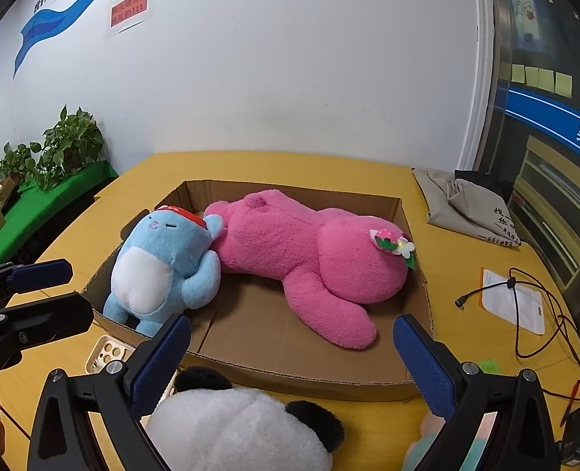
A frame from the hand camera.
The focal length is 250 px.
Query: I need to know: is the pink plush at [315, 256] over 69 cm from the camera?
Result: No
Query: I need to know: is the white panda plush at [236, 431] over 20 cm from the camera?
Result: No
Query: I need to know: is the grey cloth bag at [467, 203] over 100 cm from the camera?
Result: No
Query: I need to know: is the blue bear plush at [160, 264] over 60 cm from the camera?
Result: No
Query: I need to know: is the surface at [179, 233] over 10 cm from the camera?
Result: Yes
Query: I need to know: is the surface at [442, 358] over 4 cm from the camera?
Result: Yes
